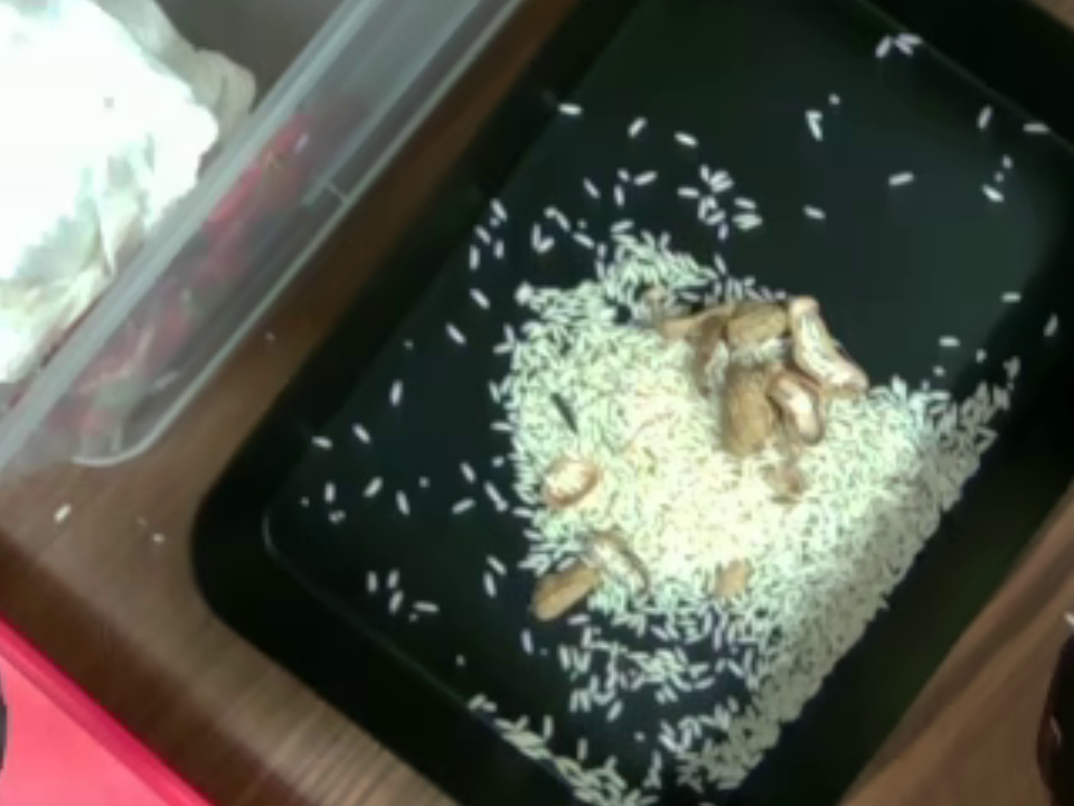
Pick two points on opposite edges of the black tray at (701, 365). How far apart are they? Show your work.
True size ≈ 19.5 cm
Edges: (452, 179), (995, 585)
Size in the image = √((995 - 452)² + (585 - 179)²) = 678 px
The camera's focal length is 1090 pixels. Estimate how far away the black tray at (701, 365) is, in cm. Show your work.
Depth = focal length × true size / size in the image = 1090 × 19.5 / 678 = 31.3 cm
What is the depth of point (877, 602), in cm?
32.3
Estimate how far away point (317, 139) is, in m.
0.29
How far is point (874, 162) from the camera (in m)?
0.33
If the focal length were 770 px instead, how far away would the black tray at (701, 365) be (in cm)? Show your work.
Depth = focal length × true size / size in the image = 770 × 19.5 / 678 = 22.1 cm
